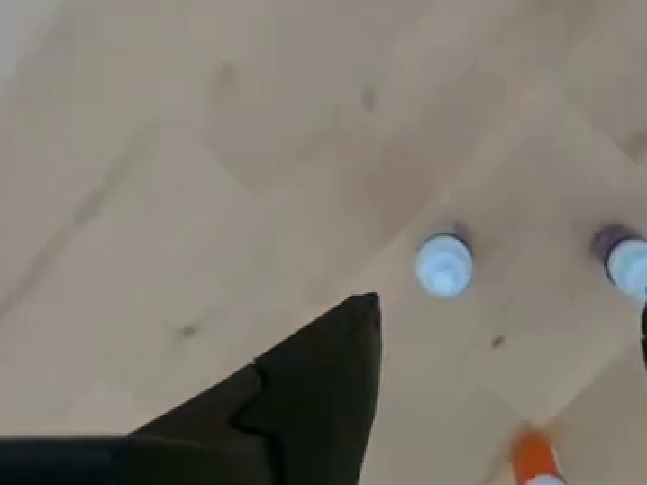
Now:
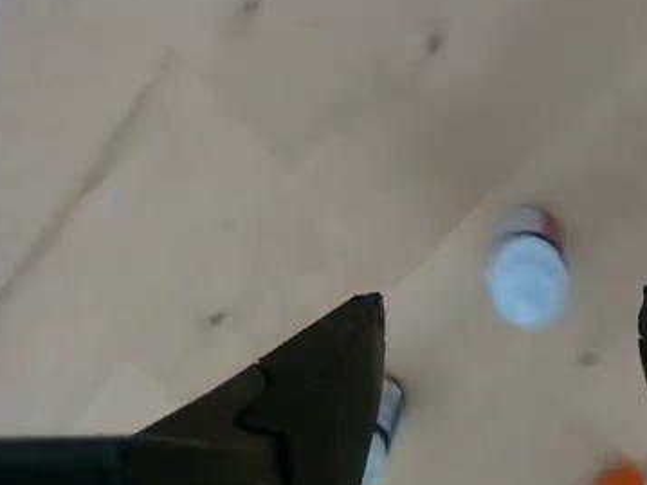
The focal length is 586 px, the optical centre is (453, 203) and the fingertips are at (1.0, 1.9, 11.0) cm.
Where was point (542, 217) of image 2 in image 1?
[456, 230]
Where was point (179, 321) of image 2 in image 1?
[155, 336]
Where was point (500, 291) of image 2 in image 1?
[424, 289]
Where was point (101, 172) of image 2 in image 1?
[93, 210]
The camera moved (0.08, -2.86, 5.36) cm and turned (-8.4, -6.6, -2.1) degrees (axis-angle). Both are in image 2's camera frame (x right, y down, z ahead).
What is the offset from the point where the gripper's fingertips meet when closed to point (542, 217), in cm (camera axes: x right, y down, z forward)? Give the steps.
In image 1: (456, 230)
Lens distortion: small
Without the rotation = (456, 230) rotated by (8.4, 6.6, 2.1) degrees = (525, 145)
Shift in y = 145 - 217 = -72 px
Pixels from centre = 145 - 203 = -58 px
Depth = (focal length * move down - pixels from centre * move ahead) / shift = (586 * (-2.86) - (-58) * 5.36) / (-72) = (-1675.96 - (-310.88)) / (-72) = -1365.08 / (-72) = 19.0 cm
Right of the camera = (x - centre x) * depth / focal length = (542 - 453) * 19.0 / 586 = 2.9 cm
Down from the camera = (y - centre y) * depth / focal length = (217 - 203) * 19.0 / 586 = 0.5 cm
Offset = (right, down, depth) - fingertips = (2.9, 0.5, 19.0) - (1.0, 1.9, 11.0) = (1.9, -1.4, 8.0) cm
Would closing now pinch that exact spot? no
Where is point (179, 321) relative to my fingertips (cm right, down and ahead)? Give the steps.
In image 1: (155, 336)
Lens distortion: small
Without the rotation = (155, 336) rotated by (8.4, 6.6, 2.1) degrees = (238, 235)
Shift in y = 235 - 321 = -86 px
Pixels from centre = 235 - 203 = 32 px
Depth = (focal length * move down - pixels from centre * move ahead) / shift = (586 * (-2.86) - 32 * 5.36) / (-86) = (-1675.96 - 171.52) / (-86) = -1847.48 / (-86) = 21.5 cm
Right of the camera ≈ -10.2 cm
Down from the camera ≈ 4.4 cm
Offset = (right, down, depth) - fingertips = (-10.2, 4.4, 21.5) - (1.0, 1.9, 11.0) = (-11.2, 2.5, 10.5) cm
Would closing now pinch that exact spot? no
